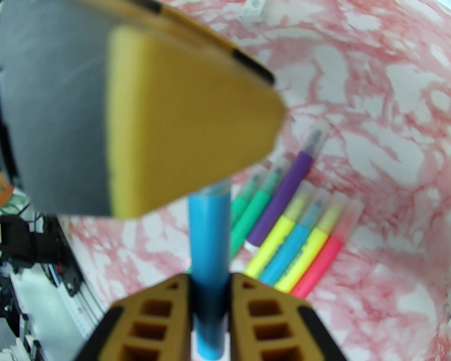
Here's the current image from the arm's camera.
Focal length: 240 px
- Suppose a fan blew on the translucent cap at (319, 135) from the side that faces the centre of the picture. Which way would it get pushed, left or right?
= right
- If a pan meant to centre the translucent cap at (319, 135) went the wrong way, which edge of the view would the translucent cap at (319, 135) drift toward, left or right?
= right
